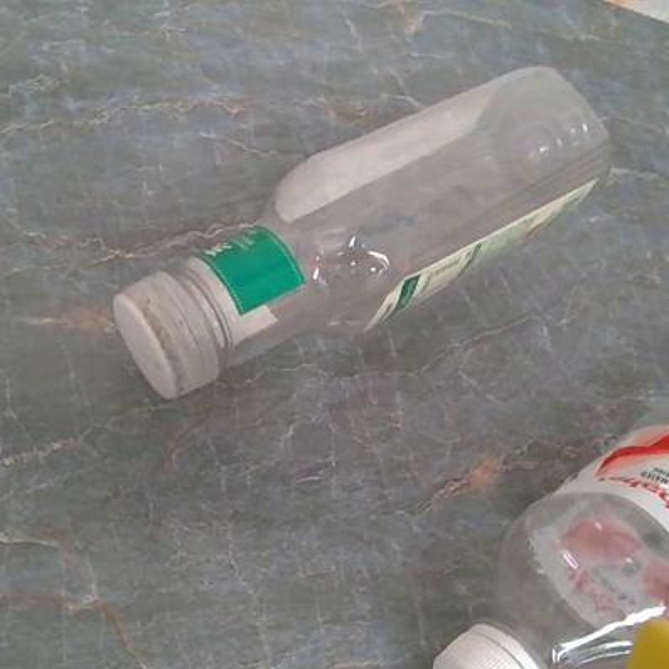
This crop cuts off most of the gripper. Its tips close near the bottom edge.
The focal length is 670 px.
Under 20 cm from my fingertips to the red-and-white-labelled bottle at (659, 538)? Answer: Yes.
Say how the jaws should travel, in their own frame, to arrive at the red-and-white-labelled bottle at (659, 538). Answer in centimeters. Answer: 11.1 right, 5.2 down, 9.6 forward
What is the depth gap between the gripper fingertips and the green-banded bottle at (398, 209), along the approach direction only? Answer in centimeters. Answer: 17.0
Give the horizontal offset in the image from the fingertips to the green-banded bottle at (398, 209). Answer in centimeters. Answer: 3.5 right
